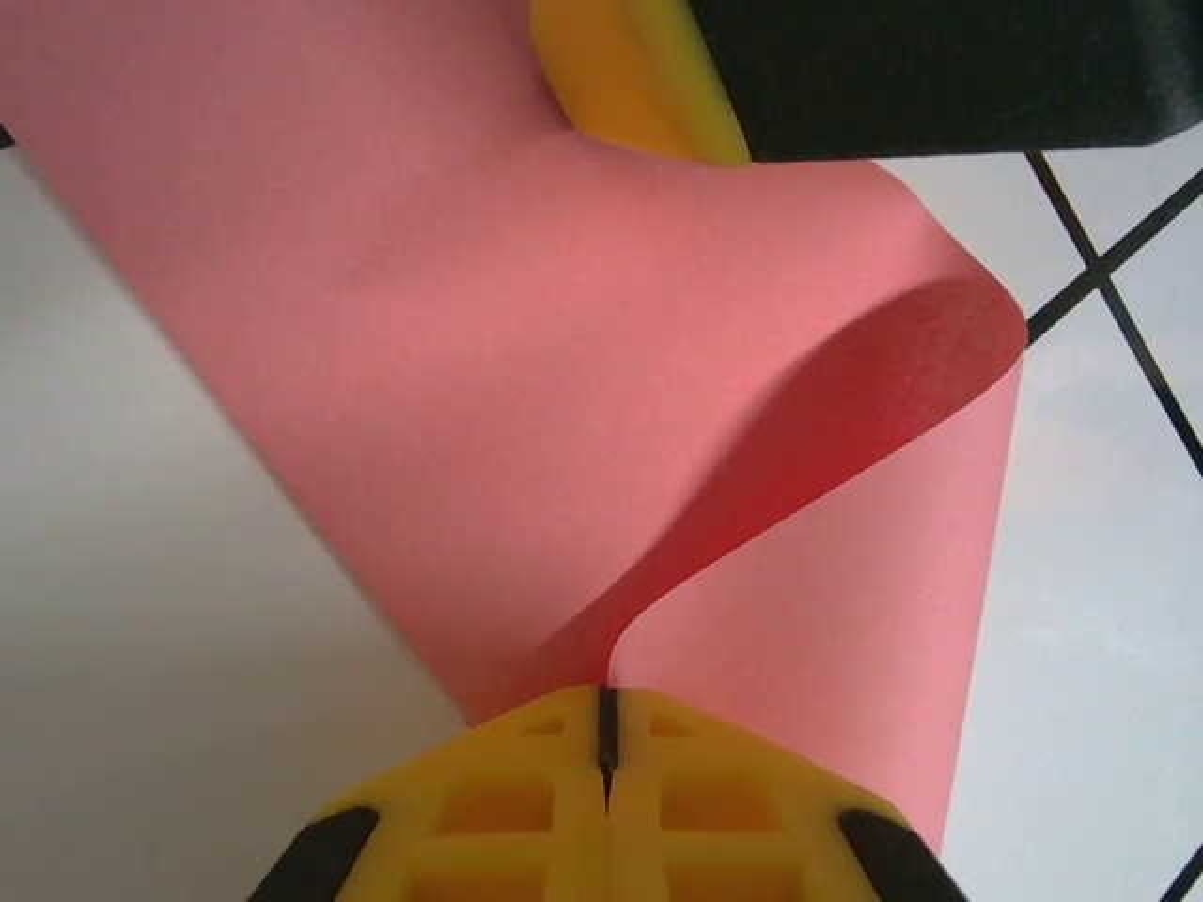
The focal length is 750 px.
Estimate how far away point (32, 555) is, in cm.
8.4
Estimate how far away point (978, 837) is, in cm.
12.2
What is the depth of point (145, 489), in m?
0.09
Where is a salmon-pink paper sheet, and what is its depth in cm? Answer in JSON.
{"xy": [636, 421], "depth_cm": 10.2}
